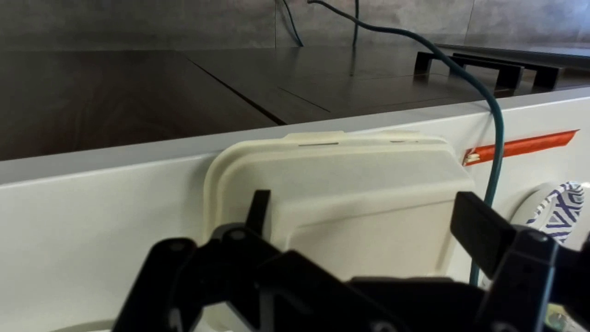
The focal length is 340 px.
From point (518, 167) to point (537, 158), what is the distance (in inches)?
1.49

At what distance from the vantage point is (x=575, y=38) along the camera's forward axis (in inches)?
69.63

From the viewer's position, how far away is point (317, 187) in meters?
0.212

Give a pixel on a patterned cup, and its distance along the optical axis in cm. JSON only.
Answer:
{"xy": [559, 212], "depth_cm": 49.8}

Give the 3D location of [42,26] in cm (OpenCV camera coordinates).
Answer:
(-61.5, -34.0, 81.6)

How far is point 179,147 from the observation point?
0.790 ft

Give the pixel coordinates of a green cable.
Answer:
(498, 138)

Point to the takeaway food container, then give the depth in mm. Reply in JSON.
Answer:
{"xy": [369, 239], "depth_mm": 242}

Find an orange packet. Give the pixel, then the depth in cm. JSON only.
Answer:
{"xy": [525, 148], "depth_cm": 41.8}

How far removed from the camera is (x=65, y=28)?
83.7cm

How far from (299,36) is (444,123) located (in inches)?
34.39

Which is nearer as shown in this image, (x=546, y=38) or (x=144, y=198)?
(x=144, y=198)

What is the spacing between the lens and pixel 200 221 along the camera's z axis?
0.833 ft

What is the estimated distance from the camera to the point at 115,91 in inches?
18.07

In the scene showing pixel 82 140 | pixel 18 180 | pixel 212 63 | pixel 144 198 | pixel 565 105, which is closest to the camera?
pixel 18 180

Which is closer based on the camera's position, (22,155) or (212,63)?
(22,155)

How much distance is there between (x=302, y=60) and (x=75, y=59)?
0.494 metres

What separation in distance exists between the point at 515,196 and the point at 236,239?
1.550 feet

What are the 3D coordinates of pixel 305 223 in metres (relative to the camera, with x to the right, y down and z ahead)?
(0.005, 0.034, 0.204)

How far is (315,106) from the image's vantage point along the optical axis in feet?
1.328

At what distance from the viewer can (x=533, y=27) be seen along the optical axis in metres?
1.584
